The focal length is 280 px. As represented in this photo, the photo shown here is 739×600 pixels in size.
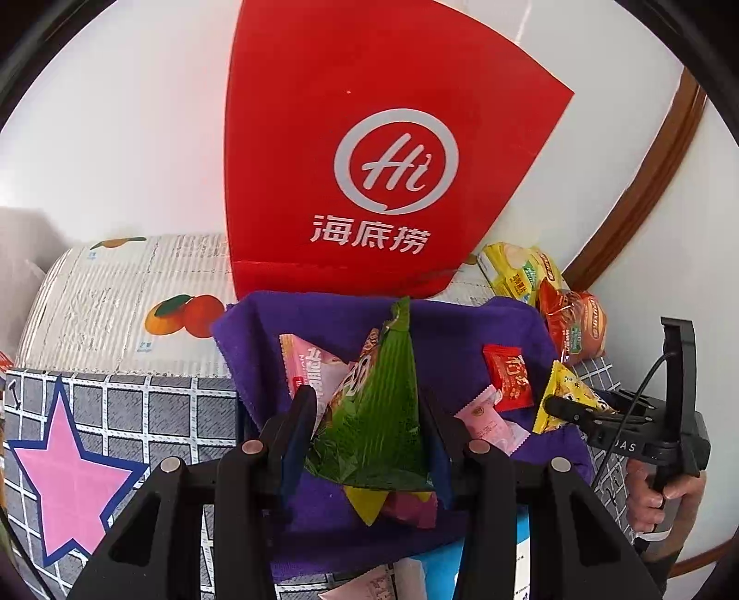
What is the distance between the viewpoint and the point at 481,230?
236 mm

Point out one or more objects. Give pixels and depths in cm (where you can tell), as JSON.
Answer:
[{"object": "pink star", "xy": [69, 471]}, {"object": "green snack packet", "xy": [379, 411], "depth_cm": 8.5}, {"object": "red paper bag", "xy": [370, 153], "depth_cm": 15.6}, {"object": "red candy packet", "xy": [508, 376], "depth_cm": 26.5}, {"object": "blue-and-white box", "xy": [522, 568]}, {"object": "purple cloth", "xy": [462, 323], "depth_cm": 28.3}]

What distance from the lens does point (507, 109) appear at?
0.432 feet

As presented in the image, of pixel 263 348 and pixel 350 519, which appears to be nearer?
pixel 350 519

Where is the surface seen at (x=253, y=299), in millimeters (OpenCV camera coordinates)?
(-89, -17, 217)

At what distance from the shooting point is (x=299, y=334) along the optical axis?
232mm

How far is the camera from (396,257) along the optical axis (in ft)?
0.802

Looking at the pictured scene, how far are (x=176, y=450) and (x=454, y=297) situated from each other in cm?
33.9

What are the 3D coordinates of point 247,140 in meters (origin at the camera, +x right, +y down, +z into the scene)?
(-0.069, -0.107, 0.133)

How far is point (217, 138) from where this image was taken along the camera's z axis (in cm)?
20.9

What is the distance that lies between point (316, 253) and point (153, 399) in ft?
0.594

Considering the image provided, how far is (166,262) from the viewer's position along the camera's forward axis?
0.254 meters

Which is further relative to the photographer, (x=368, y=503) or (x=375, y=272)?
(x=375, y=272)

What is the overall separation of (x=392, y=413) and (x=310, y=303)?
0.534 feet

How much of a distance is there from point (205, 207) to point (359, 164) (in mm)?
208

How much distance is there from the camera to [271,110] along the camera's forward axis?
120 mm

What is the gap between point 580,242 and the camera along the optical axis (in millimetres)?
485

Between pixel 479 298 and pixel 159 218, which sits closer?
pixel 159 218
